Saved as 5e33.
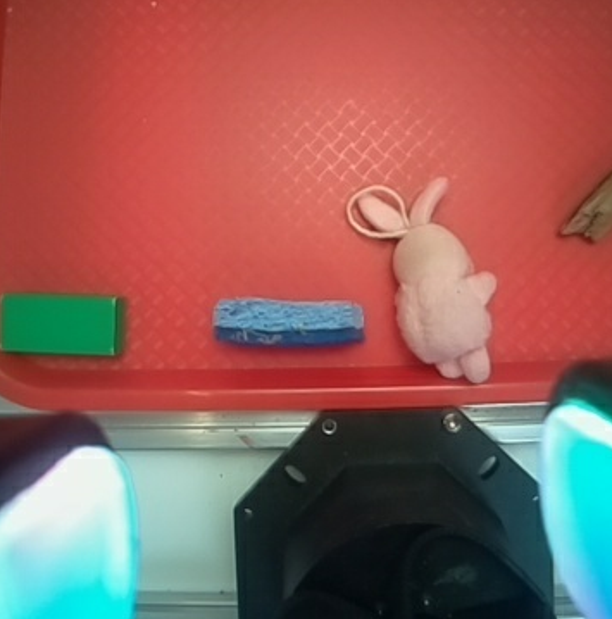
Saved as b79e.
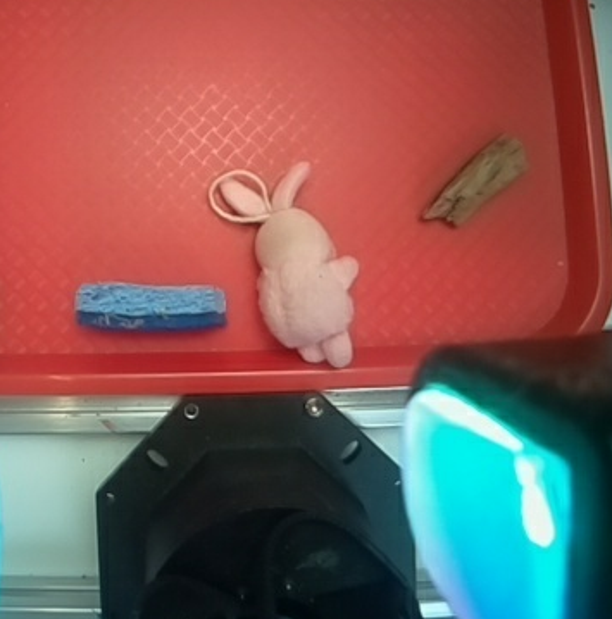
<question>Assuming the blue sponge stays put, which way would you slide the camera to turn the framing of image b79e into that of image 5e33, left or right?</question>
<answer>Left</answer>
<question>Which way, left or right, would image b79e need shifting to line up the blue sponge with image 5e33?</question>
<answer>Right</answer>
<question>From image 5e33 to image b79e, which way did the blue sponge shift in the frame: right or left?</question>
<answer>Left</answer>
